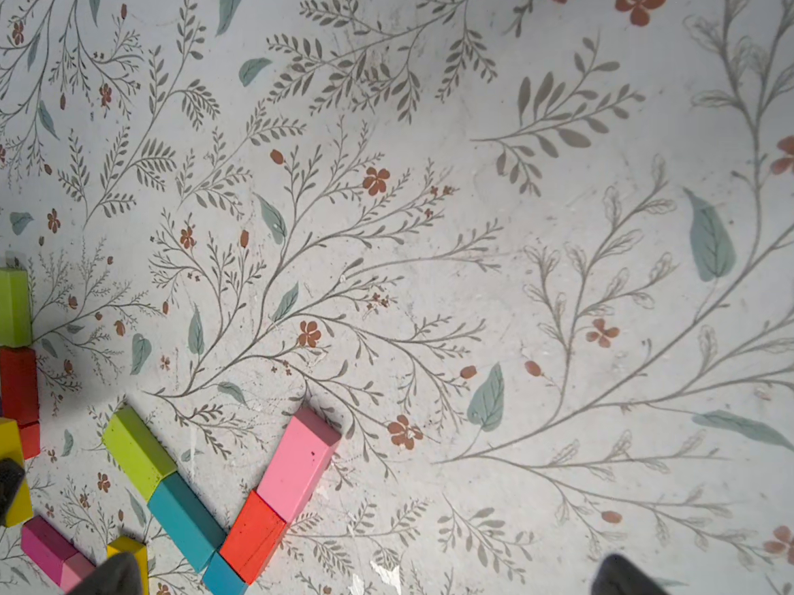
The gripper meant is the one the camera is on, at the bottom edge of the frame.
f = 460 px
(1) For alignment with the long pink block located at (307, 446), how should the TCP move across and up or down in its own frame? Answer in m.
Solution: 0.038 m to the left / 0.092 m down.
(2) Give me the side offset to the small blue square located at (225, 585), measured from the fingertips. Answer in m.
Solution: 0.100 m to the left.
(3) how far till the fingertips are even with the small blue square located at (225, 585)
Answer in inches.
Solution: About 5.4 in.
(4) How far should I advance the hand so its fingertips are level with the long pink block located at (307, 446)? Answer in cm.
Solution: About 14.2 cm.
